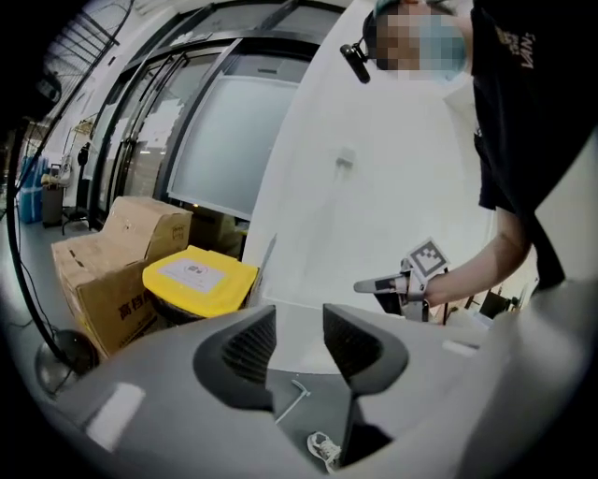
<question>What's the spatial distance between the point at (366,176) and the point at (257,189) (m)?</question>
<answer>My estimate is 0.74 meters.</answer>
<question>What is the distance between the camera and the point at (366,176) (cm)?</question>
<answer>About 70 centimeters.</answer>
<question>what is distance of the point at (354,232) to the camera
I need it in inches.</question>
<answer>That's 29 inches.</answer>
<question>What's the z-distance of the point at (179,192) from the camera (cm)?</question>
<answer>Estimated at 95 centimeters.</answer>
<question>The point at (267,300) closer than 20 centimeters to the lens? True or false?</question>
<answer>false</answer>
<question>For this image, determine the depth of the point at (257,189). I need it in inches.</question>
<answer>39 inches or so.</answer>
